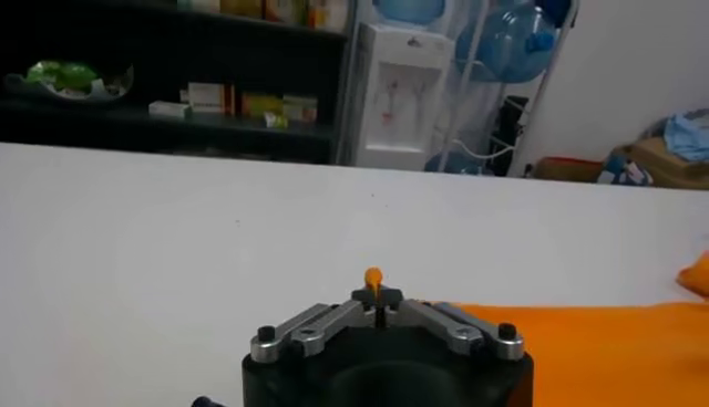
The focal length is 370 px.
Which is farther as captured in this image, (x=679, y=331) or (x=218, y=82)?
(x=218, y=82)

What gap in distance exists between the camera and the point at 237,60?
149.4 cm

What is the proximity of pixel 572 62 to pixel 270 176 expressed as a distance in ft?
6.227

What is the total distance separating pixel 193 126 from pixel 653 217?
1.365 m

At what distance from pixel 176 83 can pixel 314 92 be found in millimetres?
568

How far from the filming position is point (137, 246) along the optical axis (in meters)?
0.260

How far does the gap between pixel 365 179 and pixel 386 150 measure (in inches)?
41.47

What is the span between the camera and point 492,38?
1.324m

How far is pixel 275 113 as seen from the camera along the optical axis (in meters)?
1.501

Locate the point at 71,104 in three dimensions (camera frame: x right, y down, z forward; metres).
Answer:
(-0.998, -0.370, 1.274)

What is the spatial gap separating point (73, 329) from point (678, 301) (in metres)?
0.433

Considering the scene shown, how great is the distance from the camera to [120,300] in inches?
8.59

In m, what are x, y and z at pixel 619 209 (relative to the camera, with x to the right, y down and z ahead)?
(0.318, 0.000, 0.434)

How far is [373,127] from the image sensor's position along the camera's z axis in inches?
54.35

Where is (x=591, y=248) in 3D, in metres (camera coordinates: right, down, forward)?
(0.228, 0.037, 0.350)

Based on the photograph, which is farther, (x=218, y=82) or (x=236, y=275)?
(x=218, y=82)

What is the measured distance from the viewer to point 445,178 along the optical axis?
17.09 inches

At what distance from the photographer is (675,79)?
186.5 centimetres

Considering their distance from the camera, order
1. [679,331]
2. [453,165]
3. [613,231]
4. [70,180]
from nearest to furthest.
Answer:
[679,331], [70,180], [613,231], [453,165]

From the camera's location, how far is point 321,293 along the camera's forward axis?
24.8 cm

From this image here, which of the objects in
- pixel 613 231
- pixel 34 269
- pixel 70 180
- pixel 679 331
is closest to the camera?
pixel 34 269

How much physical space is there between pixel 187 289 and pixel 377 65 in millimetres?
1168

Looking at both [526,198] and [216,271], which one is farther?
[526,198]
